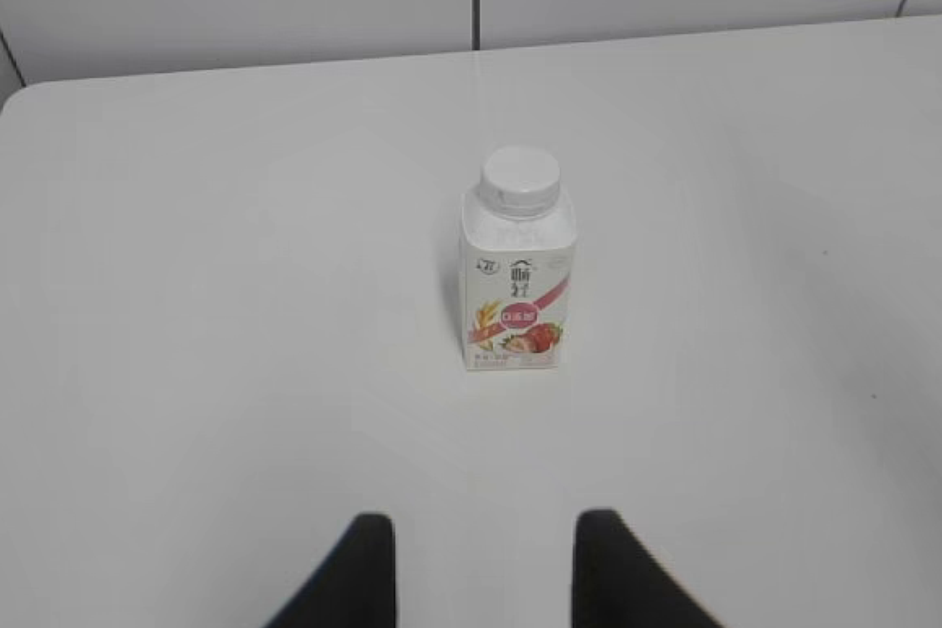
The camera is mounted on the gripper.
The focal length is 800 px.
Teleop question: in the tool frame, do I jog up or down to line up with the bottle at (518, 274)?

down

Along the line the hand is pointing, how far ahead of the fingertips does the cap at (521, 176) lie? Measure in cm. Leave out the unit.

26.8

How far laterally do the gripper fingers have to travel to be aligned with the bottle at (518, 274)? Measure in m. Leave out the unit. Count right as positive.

0.020

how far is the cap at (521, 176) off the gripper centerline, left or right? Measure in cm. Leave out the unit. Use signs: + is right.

2.0

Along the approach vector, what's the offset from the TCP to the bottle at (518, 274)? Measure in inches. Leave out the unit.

10.7

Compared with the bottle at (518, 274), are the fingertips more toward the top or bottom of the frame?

bottom

